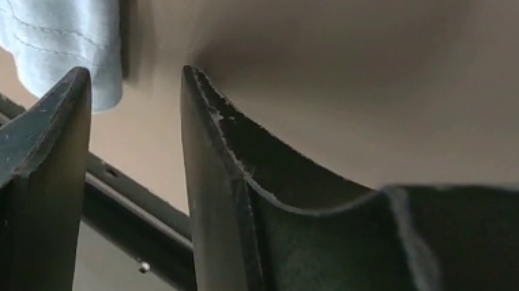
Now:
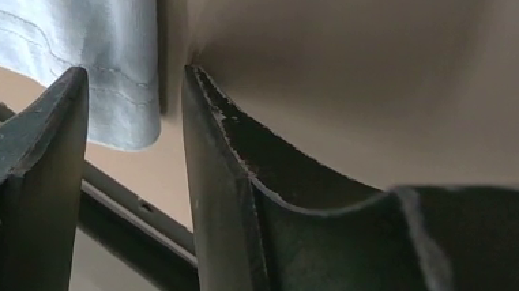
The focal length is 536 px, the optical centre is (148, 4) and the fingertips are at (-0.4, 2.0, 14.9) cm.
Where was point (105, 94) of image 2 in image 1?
[68, 57]
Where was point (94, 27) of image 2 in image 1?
out of view
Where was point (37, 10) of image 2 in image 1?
out of view
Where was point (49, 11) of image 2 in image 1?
out of view
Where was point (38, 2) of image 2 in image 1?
out of view
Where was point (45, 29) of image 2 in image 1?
out of view
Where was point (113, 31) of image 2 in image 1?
out of view
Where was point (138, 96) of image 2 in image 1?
[99, 58]
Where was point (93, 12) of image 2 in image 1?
out of view
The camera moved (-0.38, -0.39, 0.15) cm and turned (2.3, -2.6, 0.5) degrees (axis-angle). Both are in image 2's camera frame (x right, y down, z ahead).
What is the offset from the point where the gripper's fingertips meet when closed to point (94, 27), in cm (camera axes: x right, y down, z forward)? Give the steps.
In image 1: out of view, so can't triangulate
Depth: about 15.6 cm
Right of the camera = (x - centre x) * depth / focal length = (94 - 148) * 15.6 / 536 = -1.6 cm
Down from the camera = (y - centre y) * depth / focal length = (27 - 4) * 15.6 / 536 = 0.7 cm
Offset = (right, down, depth) - fingertips = (-1.6, 0.7, 15.6) - (-0.4, 2.0, 14.9) = (-1.2, -1.3, 0.7) cm
If I closed now, would that point be between the fingertips? maybe
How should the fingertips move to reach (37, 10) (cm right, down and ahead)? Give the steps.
In image 1: out of view, so can't triangulate
Depth: about 17.0 cm
Right of the camera = (x - centre x) * depth / focal length = (37 - 148) * 17.0 / 536 = -3.5 cm
Down from the camera = (y - centre y) * depth / focal length = (10 - 4) * 17.0 / 536 = 0.2 cm
Offset = (right, down, depth) - fingertips = (-3.5, 0.2, 17.0) - (-0.4, 2.0, 14.9) = (-3.1, -1.8, 2.1) cm
If I closed now, would that point be between the fingertips? no
